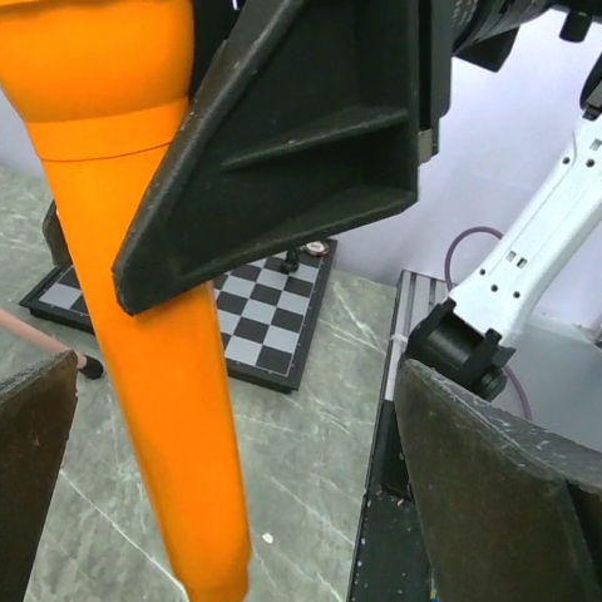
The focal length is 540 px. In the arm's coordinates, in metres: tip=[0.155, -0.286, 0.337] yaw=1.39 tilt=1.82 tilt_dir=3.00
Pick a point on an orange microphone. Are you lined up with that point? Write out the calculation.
Orange microphone: at (88, 57)
Going straight down, the gripper lands at: (236, 368)
Error right in the image ≈ -0.037 m
Error up in the image ≈ -0.003 m
Image right, in the arm's axes = (cos(yaw), sin(yaw)) = (cos(1.39), sin(1.39)) = (0.180, 0.984)
Image up, in the arm's axes = (-sin(yaw), cos(yaw)) = (-0.984, 0.180)
Move = error right · image right + error up · image up = -0.037 · (0.180, 0.984) + (-0.003) · (-0.984, 0.180) = (-0.004, -0.037) m
Goal = tip + move = (0.155, -0.286) + (-0.004, -0.037) = (0.151, -0.323) m
Distance to move = √((-0.004)² + (-0.037)²) = 0.037 m
Lined up (within 0.02 m)? 0.037 ≥ 0.02, so no
